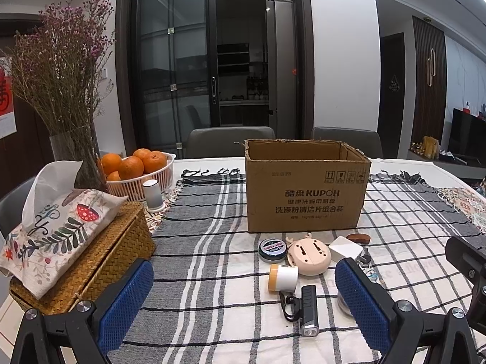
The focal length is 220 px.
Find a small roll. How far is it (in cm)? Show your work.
Position in the image: (283, 278)
Edge pixels: (268, 277), (297, 281)
Size in the image = sqrt((297 - 268)^2 + (281 - 277)^2) = 29 px
Real size: about 4.0 cm
Depth = focal length * real size / size in the image = 220 * 4.0 / 29 = 30.3 cm
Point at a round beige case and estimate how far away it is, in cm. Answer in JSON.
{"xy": [308, 258], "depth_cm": 31.9}
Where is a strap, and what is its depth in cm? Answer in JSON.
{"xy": [288, 307], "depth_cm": 27.7}
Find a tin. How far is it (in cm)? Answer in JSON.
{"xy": [272, 250], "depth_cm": 36.0}
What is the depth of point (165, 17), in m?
1.27
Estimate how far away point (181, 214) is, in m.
0.50
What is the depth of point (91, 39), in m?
0.30
